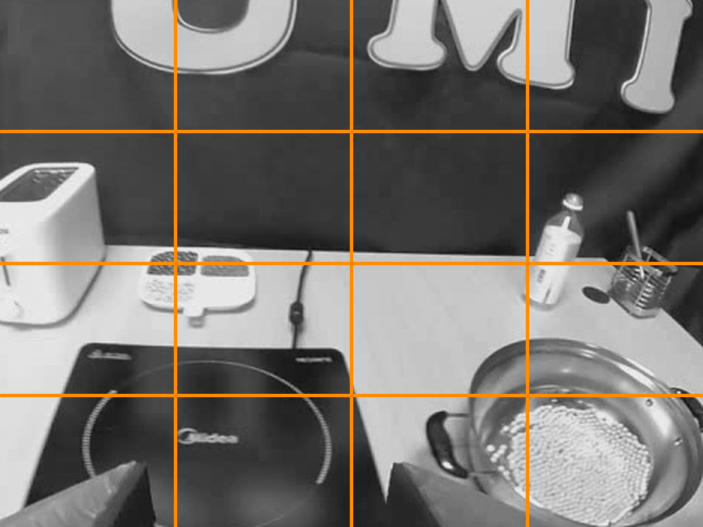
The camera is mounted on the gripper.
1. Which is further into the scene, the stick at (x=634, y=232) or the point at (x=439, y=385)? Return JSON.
{"estimate": "stick at (x=634, y=232)"}
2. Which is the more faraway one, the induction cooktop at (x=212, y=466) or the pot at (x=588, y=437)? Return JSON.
{"estimate": "pot"}
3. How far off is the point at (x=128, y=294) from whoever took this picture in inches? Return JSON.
{"estimate_in": 22.7}
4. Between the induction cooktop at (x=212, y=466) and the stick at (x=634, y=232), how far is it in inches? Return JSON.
{"estimate_in": 28.8}
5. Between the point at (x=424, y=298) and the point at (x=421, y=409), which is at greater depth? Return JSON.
{"estimate": "point at (x=424, y=298)"}
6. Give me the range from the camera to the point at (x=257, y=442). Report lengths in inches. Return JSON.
{"estimate_in": 13.8}
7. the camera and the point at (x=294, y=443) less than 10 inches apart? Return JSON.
{"estimate": false}
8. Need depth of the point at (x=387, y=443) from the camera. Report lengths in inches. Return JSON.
{"estimate_in": 16.5}
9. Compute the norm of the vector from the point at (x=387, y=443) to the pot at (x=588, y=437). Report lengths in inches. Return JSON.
{"estimate_in": 8.8}
